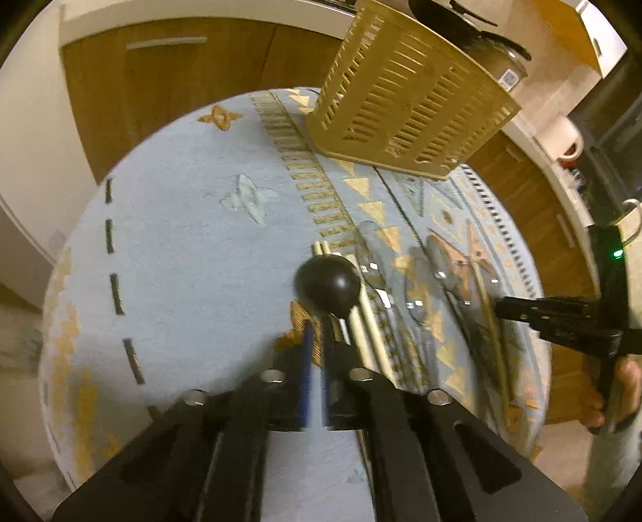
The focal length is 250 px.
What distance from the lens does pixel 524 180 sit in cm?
73.7

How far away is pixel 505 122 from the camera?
7.18 inches

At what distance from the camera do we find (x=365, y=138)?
200 mm

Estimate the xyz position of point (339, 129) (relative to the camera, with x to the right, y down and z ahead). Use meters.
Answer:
(0.016, -0.111, 0.191)

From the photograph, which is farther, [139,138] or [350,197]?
[139,138]

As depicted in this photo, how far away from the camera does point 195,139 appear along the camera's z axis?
0.173m

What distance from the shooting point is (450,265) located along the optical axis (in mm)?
218

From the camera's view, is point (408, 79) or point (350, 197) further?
point (350, 197)

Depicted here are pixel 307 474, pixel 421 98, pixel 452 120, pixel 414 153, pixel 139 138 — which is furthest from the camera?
pixel 139 138

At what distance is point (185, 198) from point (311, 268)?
10.0 cm

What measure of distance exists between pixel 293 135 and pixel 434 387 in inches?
9.73

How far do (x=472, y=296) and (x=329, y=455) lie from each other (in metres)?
0.194

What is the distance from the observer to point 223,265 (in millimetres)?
143

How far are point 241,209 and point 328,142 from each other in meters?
0.100

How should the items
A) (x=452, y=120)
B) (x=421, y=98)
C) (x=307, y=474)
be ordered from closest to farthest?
(x=307, y=474) < (x=421, y=98) < (x=452, y=120)

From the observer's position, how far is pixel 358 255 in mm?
181

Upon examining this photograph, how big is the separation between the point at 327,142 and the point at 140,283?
0.599 feet

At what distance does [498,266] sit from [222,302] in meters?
0.303

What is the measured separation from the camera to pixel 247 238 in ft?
0.512

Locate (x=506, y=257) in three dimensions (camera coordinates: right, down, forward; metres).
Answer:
(0.255, -0.006, 0.275)

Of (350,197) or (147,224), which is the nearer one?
(147,224)

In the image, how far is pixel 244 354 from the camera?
127 mm

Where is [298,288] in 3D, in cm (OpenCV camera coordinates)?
(-1.4, 1.7, 15.4)
